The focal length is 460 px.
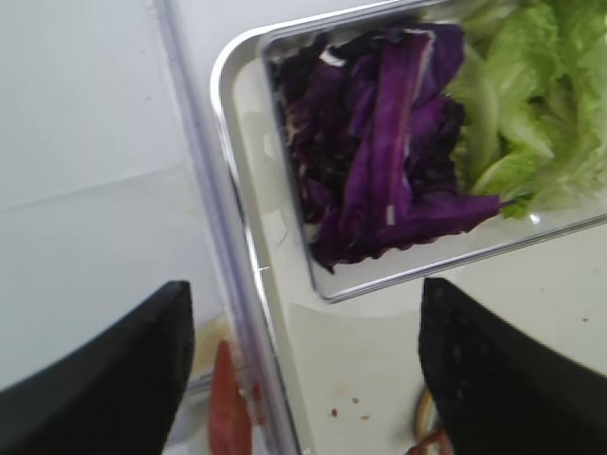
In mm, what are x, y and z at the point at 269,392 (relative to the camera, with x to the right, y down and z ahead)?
(-21, 116, 289)

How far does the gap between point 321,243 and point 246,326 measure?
77mm

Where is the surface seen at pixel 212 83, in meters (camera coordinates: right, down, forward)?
(-0.049, -0.065, 0.248)

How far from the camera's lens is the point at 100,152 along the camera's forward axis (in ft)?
0.837

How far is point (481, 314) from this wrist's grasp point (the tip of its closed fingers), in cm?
4.4

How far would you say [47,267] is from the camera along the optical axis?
261mm

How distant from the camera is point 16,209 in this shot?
254 mm

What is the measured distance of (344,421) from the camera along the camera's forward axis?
0.982ft

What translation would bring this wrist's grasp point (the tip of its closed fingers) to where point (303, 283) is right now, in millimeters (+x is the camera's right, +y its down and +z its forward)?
(-1, 19, 160)

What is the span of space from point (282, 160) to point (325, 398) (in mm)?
153

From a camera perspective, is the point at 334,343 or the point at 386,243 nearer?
the point at 386,243

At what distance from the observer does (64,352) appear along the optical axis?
0.270m

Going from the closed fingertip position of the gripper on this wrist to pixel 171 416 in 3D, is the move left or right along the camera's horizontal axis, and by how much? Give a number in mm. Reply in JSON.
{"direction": "left", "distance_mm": 30}

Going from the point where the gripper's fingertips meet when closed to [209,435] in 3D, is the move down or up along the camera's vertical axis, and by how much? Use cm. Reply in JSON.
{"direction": "down", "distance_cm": 8.8}

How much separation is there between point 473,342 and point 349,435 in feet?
0.809

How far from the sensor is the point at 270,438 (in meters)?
0.296

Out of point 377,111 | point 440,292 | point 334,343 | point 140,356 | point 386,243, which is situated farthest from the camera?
point 334,343

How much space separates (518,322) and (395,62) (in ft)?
0.618

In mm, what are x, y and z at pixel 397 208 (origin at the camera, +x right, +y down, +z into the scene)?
(49, 1, 243)

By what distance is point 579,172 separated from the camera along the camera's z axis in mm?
248

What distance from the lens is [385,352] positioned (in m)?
0.295

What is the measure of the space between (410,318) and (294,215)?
9.9 cm

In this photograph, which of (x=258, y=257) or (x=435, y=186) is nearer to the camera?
(x=435, y=186)

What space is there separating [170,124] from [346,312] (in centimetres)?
15.3

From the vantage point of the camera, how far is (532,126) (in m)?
0.249

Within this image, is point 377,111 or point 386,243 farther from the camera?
point 386,243

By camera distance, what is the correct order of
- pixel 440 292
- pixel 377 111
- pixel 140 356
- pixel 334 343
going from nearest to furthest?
pixel 140 356 → pixel 440 292 → pixel 377 111 → pixel 334 343
